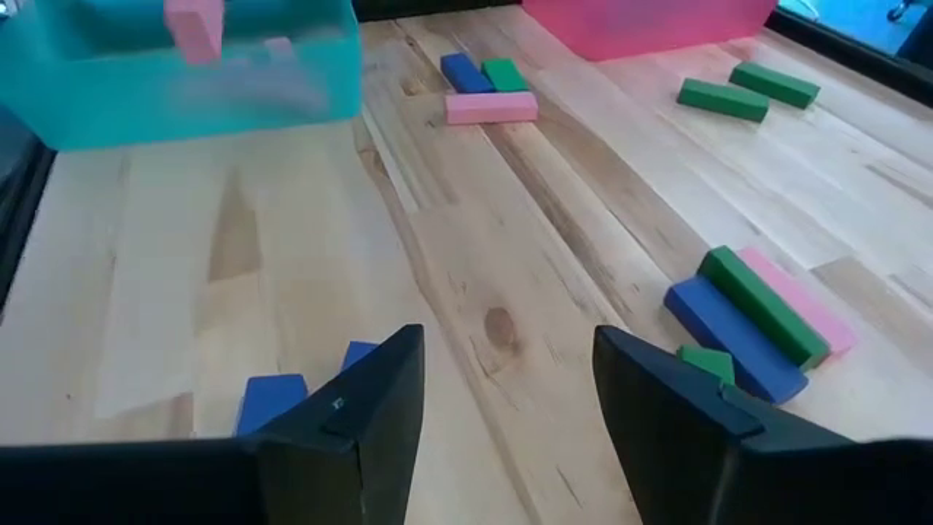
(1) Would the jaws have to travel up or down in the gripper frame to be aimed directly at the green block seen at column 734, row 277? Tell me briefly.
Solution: You'd move down.
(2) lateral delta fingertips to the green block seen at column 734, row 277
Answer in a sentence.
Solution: For the fingers to line up with the green block seen at column 734, row 277, the hand should shift 12.8 cm to the right.
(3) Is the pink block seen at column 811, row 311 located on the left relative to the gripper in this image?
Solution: no
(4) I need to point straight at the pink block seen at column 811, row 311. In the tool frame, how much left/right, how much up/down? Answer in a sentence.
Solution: It's 16.5 cm to the right and 5.5 cm down in the gripper's frame.
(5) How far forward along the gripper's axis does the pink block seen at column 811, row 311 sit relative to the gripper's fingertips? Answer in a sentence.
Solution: Only counting the approach direction, the pink block seen at column 811, row 311 is forward of the fingertip plane by 12.7 cm.
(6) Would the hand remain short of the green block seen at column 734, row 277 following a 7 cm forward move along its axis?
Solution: yes
